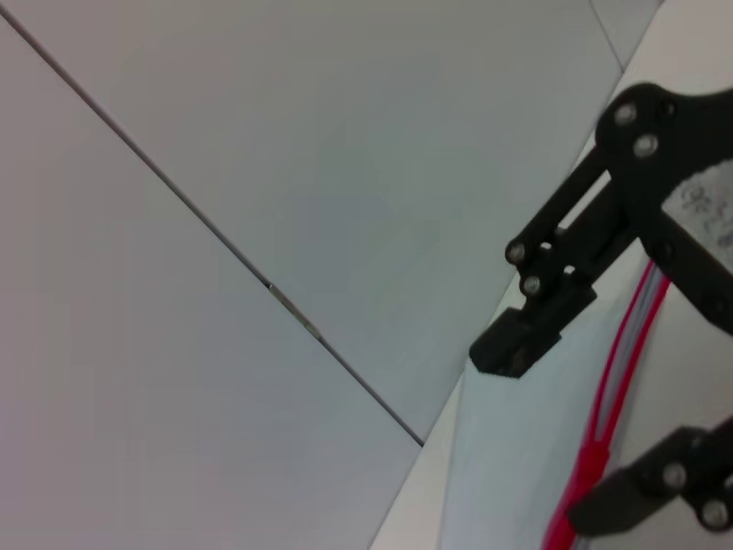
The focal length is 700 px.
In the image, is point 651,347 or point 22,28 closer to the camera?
point 22,28

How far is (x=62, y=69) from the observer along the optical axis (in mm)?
313

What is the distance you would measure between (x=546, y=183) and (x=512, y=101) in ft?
0.256

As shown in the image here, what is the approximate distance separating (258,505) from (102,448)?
0.327ft

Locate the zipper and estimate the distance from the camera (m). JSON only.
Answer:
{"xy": [590, 463], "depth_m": 0.393}

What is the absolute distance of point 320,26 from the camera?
1.350ft

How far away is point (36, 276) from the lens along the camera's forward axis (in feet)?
1.008

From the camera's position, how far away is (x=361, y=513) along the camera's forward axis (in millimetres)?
440

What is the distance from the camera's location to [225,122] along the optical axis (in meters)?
0.370

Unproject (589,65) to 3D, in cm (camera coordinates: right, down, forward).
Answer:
(20.3, -18.7, 62.1)

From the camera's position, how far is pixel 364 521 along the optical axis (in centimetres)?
44.2

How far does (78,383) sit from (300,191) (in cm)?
16.0

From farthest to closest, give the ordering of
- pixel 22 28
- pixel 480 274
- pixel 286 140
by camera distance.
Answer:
1. pixel 480 274
2. pixel 286 140
3. pixel 22 28

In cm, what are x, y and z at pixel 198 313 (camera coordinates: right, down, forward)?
(-8.3, 1.8, 36.3)

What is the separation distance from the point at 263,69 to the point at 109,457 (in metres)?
0.217

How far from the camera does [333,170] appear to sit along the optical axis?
16.64 inches

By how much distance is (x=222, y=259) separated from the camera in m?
0.372

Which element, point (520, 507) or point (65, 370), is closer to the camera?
point (65, 370)
